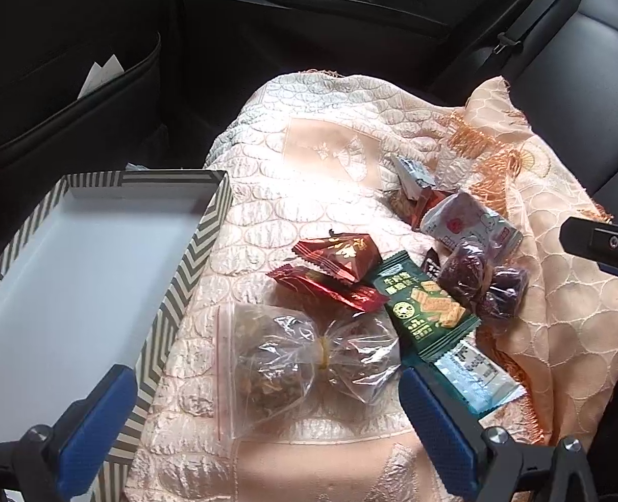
Could you estimate how far the surface at (59,53) is from the camera, in inches? Answer in JSON.
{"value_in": 9.0}
Is it the surface at (316,471) or the surface at (184,214) that's closer to the camera? Answer in JSON.
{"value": "surface at (316,471)"}
Let me know the depth of the surface at (228,495). In inches, please. Answer in JSON.
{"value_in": 5.1}
How far apart are the surface at (184,214) and the surface at (228,495) in real space, point to point, in inches? Answer in JSON.
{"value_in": 9.5}
Depth of the surface at (187,72) minus depth of the surface at (81,458), in inches? Answer in JSON.
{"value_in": 22.8}
What's the range from the camera to the surface at (246,195), in inches? Answer in JSON.
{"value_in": 11.6}
